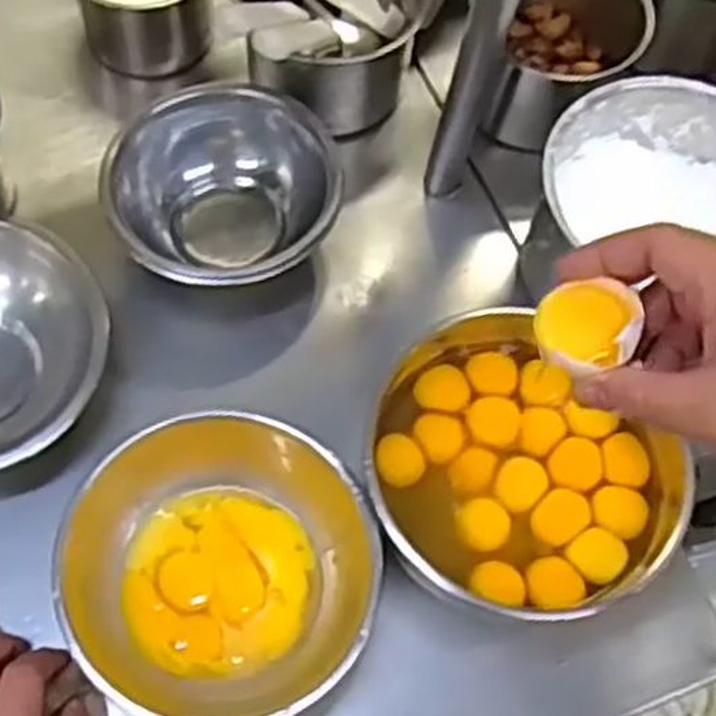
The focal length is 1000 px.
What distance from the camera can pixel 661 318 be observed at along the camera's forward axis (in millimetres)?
440

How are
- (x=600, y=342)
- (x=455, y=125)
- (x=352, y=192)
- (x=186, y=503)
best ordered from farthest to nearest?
(x=352, y=192) > (x=455, y=125) > (x=186, y=503) > (x=600, y=342)

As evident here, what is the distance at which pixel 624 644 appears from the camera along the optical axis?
620 millimetres

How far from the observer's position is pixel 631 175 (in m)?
0.701

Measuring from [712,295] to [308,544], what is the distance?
295mm

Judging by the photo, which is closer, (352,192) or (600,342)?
(600,342)

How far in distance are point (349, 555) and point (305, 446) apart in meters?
0.064

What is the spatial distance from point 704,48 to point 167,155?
16.55 inches

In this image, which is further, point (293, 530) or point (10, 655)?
point (293, 530)

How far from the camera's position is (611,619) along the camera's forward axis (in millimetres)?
620

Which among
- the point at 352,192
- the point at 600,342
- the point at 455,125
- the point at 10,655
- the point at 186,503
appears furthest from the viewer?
the point at 352,192

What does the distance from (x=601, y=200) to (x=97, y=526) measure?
0.408m

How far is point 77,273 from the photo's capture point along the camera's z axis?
609 millimetres

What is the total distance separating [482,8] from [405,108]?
0.191 m

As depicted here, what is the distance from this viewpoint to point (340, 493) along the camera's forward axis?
0.548 m

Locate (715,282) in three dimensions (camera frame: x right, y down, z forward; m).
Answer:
(0.133, -0.028, 0.382)

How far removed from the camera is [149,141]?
629 millimetres

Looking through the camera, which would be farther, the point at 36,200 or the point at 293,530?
the point at 36,200

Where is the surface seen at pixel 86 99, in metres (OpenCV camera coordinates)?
(-0.216, -0.205, 0.779)

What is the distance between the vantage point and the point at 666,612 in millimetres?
623

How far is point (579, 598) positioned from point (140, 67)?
516mm

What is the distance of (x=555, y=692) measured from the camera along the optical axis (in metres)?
0.611

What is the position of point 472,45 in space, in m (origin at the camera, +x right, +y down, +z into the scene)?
(0.069, -0.189, 0.607)
